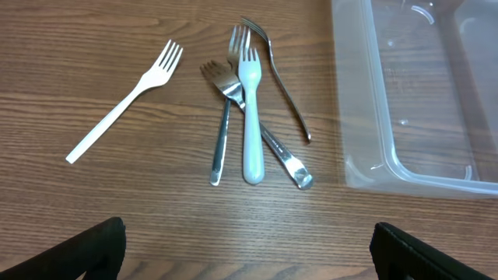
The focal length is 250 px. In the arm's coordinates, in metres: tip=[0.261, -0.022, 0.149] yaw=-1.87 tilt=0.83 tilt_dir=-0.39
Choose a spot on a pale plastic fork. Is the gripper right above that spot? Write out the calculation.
Pale plastic fork: pixel (250, 117)
Where the gripper would land: (231, 234)
Offset right in the image ≈ 0.016 m
Offset up in the image ≈ 0.120 m
Image right, in the arm's axes = (cos(yaw), sin(yaw)) = (cos(-1.87), sin(-1.87)) = (-0.295, -0.956)
Image up, in the arm's axes = (-sin(yaw), cos(yaw)) = (0.956, -0.295)
Move = offset right · image right + offset up · image up = 0.016 · (-0.295, -0.956) + 0.120 · (0.956, -0.295) = (0.110, -0.051) m
Target = tip + move = (0.261, -0.022) + (0.110, -0.051) = (0.371, -0.073) m
Distance to move = √(0.110² + (-0.051)²) = 0.121 m
Lined up (within 0.02 m)? 0.121 ≥ 0.02, so no
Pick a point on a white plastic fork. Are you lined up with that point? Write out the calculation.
White plastic fork: pixel (124, 101)
Where the gripper would land: (231, 234)
Offset right in the image ≈ -0.123 m
Offset up in the image ≈ 0.135 m
Image right, in the arm's axes = (cos(yaw), sin(yaw)) = (cos(-1.87), sin(-1.87)) = (-0.295, -0.956)
Image up, in the arm's axes = (-sin(yaw), cos(yaw)) = (0.956, -0.295)
Move = offset right · image right + offset up · image up = -0.123 · (-0.295, -0.956) + 0.135 · (0.956, -0.295) = (0.165, 0.078) m
Target = tip + move = (0.261, -0.022) + (0.165, 0.078) = (0.426, 0.056) m
Distance to move = √(0.165² + 0.078²) = 0.183 m
Lined up (within 0.02 m)? 0.183 ≥ 0.02, so no
